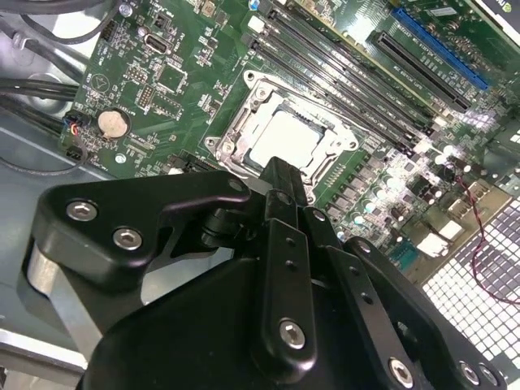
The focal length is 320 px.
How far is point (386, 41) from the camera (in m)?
0.21
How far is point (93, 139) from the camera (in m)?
0.24
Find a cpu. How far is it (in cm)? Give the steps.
Pixel: (286, 140)
Edges: (263, 131), (309, 161)
Size in the image = √((309 − 263)² + (161 − 131)²) = 55 px
Physical size ≈ 4.3 cm
Distance = focal length × physical size ÷ size in the image = 320 × 4.3 ÷ 55 = 25.0 cm
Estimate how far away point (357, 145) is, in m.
0.25
